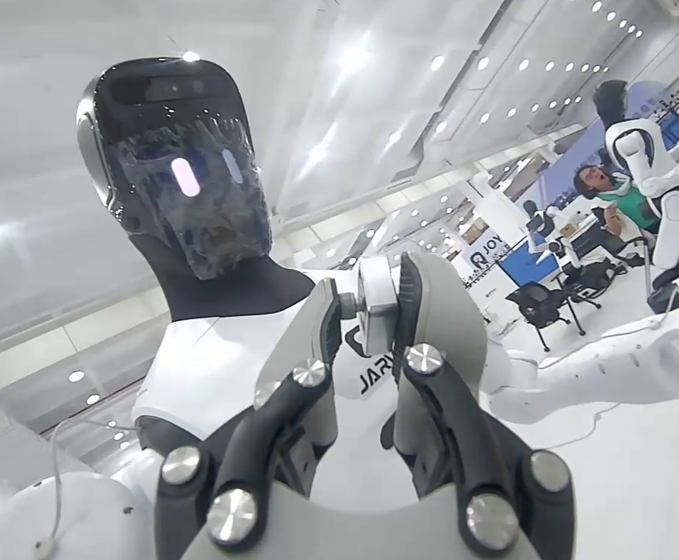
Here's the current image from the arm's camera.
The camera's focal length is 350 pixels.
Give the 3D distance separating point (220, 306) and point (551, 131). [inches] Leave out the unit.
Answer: 333.5
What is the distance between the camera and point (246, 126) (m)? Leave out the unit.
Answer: 0.394
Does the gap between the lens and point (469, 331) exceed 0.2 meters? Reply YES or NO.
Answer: NO
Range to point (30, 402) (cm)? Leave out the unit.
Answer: 388.4
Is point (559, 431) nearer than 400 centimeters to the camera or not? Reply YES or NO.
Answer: YES
